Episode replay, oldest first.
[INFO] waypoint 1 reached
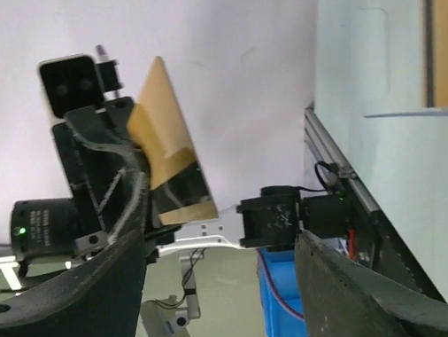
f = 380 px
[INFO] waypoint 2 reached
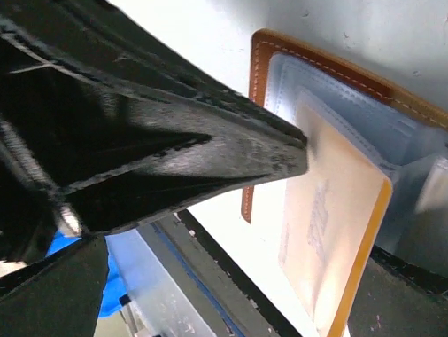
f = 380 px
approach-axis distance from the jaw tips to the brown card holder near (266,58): 52mm.
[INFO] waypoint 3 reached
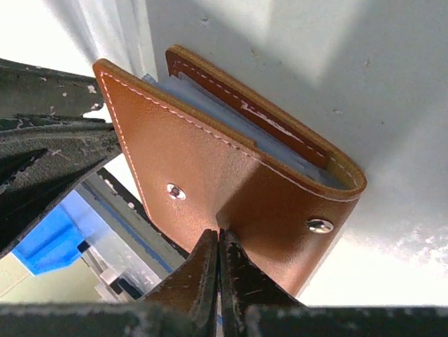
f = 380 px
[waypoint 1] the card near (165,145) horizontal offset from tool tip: Left: 21mm.
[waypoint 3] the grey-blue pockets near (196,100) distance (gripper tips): 58mm.
